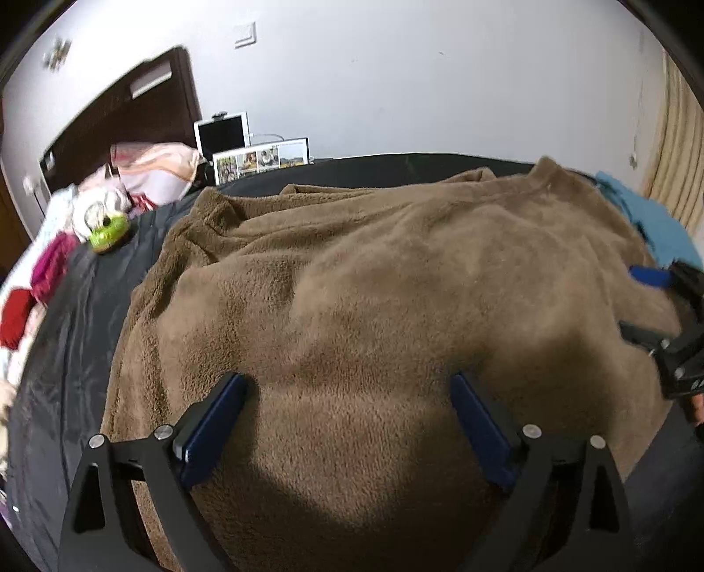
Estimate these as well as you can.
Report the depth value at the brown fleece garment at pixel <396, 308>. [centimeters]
12.5
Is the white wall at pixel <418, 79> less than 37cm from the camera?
no
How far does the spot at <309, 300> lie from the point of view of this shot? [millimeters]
132
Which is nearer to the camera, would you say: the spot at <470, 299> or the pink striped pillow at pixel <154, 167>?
spot at <470, 299>
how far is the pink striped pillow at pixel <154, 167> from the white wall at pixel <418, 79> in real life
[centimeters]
95.1
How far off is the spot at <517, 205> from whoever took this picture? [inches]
8.0
